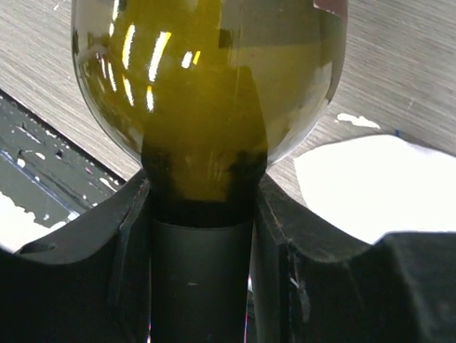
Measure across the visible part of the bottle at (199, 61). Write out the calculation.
Real size ≈ 6.6 cm
Opposite edges: (73, 61), (342, 61)
Apparent size = 342 - 73 = 269 px
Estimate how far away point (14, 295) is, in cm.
4.4
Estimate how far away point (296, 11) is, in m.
0.084
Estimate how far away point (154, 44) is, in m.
0.083
